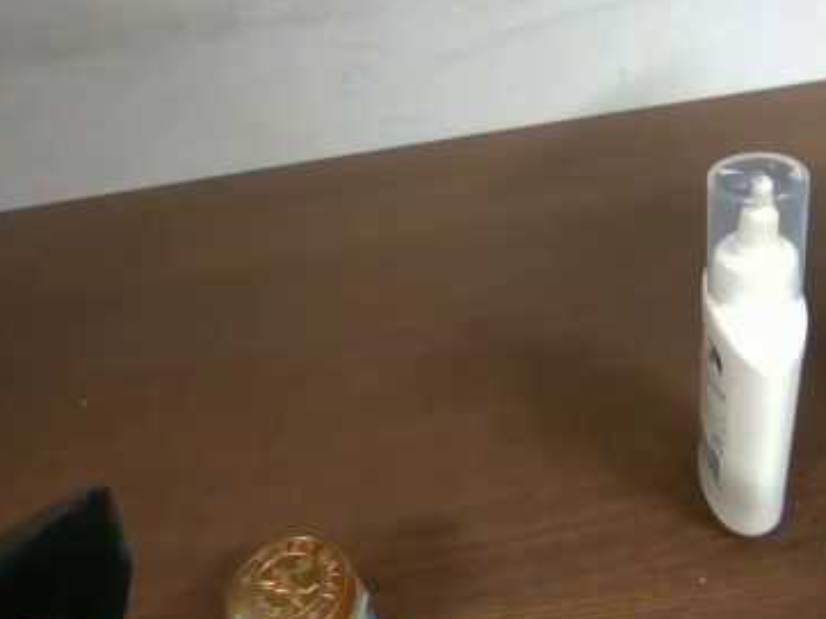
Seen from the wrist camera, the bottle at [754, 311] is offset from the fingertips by 3 inches to the right.
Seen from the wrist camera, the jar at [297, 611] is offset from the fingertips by 2 inches to the left.
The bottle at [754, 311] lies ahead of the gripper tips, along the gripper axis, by 5 inches.
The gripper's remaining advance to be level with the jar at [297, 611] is 3 inches.
